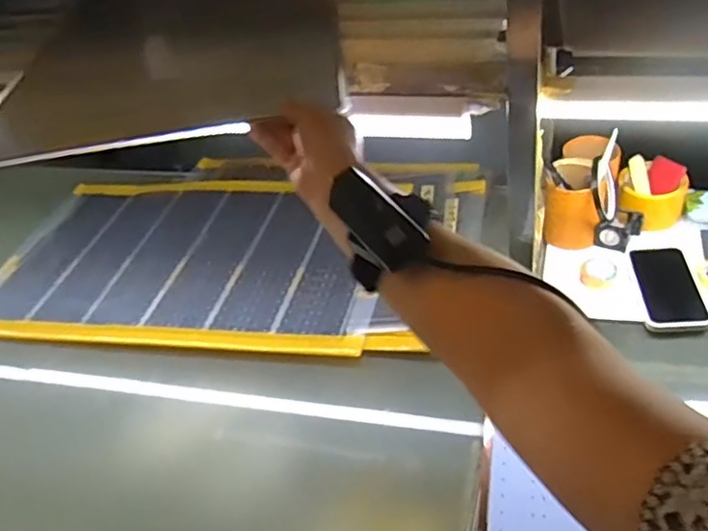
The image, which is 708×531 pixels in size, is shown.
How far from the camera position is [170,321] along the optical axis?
2.785 feet

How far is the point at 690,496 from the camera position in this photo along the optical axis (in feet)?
0.746

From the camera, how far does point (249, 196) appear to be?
104.6cm

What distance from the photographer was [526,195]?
0.637 meters

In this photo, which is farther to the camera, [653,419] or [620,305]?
[620,305]

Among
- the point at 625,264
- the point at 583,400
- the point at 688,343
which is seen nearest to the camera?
the point at 583,400

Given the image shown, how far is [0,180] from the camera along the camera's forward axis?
1222mm

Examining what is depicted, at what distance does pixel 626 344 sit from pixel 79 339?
71.7 centimetres

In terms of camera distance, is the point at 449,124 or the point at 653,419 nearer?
the point at 653,419

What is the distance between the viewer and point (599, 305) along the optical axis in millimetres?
745

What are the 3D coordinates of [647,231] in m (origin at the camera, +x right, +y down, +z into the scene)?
(0.440, -0.051, 0.858)

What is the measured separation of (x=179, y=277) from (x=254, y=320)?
6.69 inches

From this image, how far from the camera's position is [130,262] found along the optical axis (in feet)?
3.233

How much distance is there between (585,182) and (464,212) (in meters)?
0.191

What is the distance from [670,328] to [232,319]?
56.2 cm

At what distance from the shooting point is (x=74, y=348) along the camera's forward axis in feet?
2.916

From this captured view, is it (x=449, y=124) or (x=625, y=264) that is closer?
(x=449, y=124)

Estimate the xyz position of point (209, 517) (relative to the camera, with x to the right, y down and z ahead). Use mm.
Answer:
(-179, 319, 758)

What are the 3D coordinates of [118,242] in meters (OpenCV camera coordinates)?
(-0.369, -0.032, 1.036)

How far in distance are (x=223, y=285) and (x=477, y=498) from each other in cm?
48.6

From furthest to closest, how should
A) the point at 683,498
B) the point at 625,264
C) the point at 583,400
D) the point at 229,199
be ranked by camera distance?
the point at 229,199, the point at 625,264, the point at 583,400, the point at 683,498

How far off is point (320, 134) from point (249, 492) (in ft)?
1.664

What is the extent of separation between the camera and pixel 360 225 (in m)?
0.401
